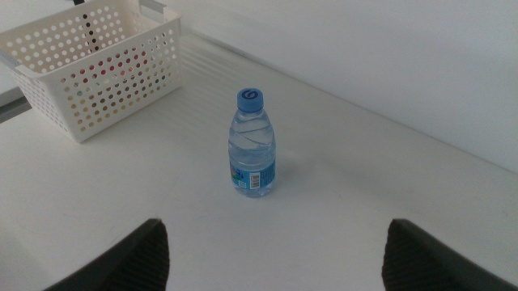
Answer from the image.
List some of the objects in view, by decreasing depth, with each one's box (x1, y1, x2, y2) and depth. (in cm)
white plastic basket: [0, 0, 181, 142], 53.7 cm
blue plastic water bottle: [228, 88, 276, 197], 44.8 cm

